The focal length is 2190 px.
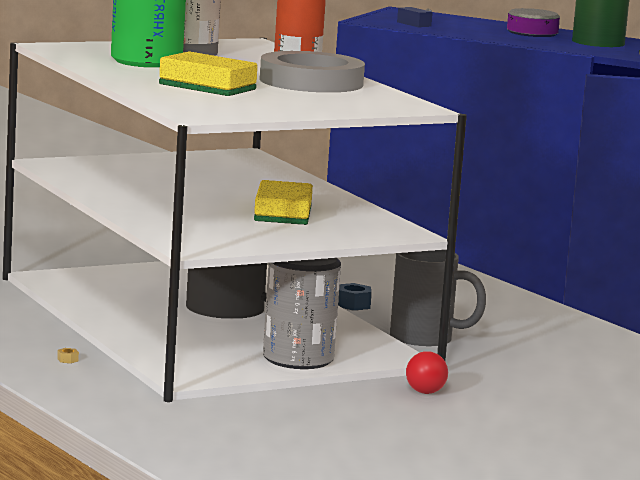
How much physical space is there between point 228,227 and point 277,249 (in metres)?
0.09

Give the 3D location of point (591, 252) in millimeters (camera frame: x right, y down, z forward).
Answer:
(411, 19, 3317)

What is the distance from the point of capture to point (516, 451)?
81.31 inches

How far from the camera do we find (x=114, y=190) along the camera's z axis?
7.766ft

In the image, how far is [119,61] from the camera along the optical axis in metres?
2.36

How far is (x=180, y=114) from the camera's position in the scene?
2122 millimetres

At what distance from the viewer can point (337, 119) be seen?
215.1cm

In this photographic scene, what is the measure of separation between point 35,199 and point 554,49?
97.3 centimetres

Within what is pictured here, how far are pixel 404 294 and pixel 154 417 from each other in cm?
38.9

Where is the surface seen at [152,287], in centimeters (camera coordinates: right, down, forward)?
(-19.0, 5.4, 249.2)

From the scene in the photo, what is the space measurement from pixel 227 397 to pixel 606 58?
4.721ft

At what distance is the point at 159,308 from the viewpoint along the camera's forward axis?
241.3 cm

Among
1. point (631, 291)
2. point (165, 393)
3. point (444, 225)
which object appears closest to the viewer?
point (165, 393)

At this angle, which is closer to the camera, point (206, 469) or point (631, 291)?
point (206, 469)

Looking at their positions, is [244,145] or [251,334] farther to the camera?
[244,145]

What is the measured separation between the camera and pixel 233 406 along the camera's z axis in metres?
2.13

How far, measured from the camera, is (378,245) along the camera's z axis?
221.5cm

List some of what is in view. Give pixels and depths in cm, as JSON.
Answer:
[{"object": "sponge", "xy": [208, 73], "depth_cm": 223.3}]
